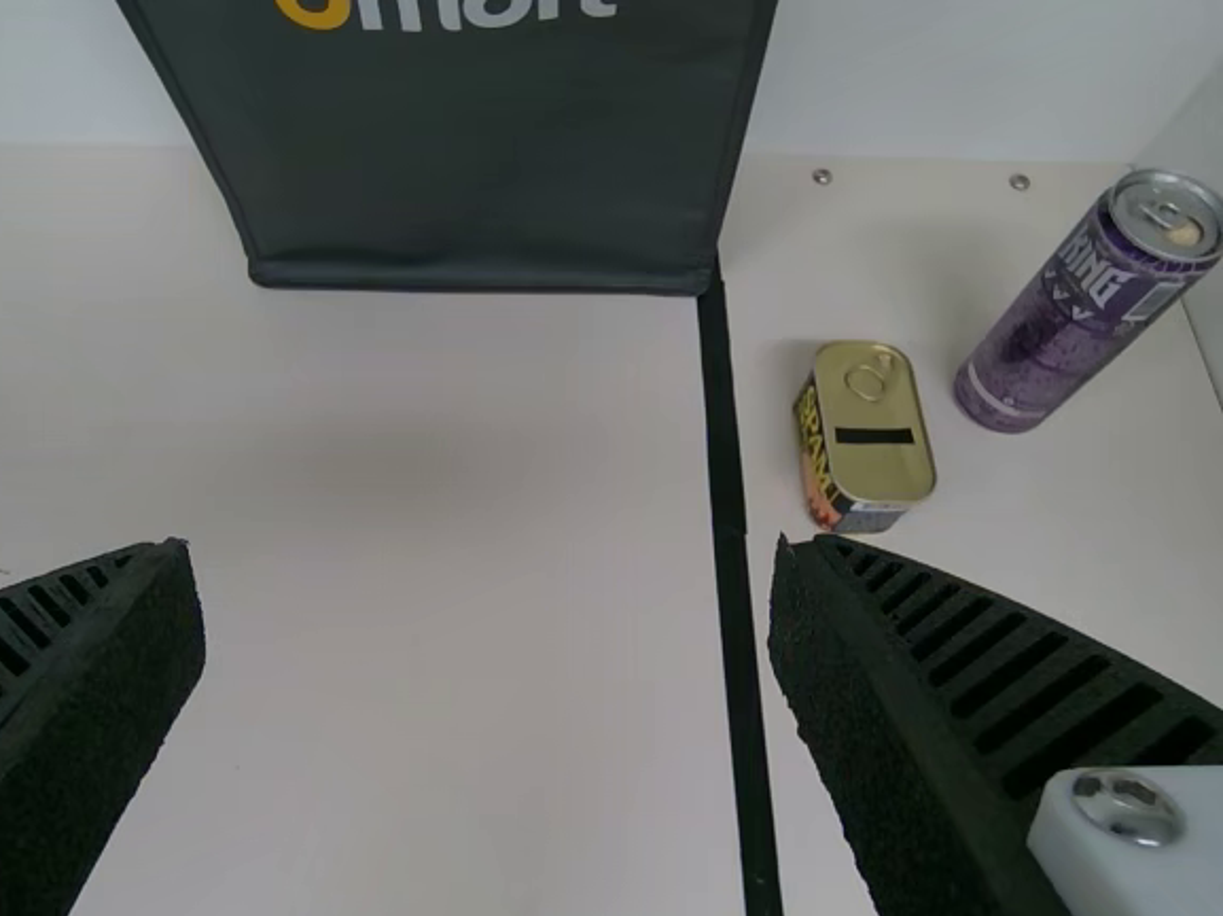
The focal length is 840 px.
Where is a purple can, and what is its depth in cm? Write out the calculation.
Pixel: (1090, 310)
Endpoints: (1049, 258), (1130, 345)
Span in the image = sqrt((1130 - 1049)^2 + (345 - 258)^2) = 119 px
Real span: about 5.9 cm
Depth = focal length * real span / span in the image = 840 * 5.9 / 119 = 41.6 cm
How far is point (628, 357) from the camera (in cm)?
51.9
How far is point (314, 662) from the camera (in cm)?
43.6
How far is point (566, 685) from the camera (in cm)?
43.3
